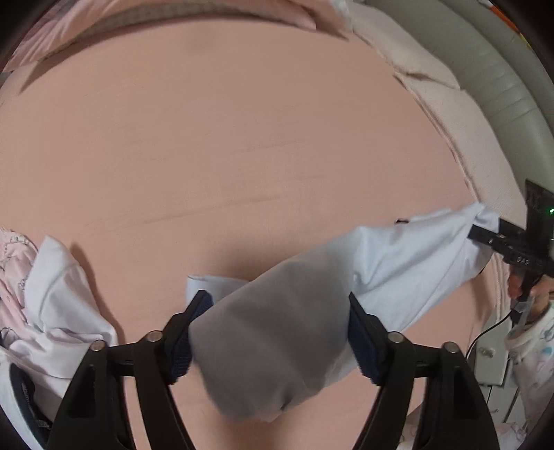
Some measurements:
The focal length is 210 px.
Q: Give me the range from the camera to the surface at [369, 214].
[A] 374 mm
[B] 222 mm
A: B
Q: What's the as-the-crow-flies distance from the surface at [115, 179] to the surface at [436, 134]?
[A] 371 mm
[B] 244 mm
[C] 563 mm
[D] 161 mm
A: C
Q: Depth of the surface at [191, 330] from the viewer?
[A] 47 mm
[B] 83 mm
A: B
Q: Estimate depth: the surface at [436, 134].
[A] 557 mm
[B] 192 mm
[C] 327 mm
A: C
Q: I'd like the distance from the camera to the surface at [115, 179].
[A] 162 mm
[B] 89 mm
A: A
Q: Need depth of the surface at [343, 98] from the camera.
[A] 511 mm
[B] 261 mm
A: B
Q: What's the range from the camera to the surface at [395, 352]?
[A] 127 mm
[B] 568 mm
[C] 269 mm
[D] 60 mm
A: D
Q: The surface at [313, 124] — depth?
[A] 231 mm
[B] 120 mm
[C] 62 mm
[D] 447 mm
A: A
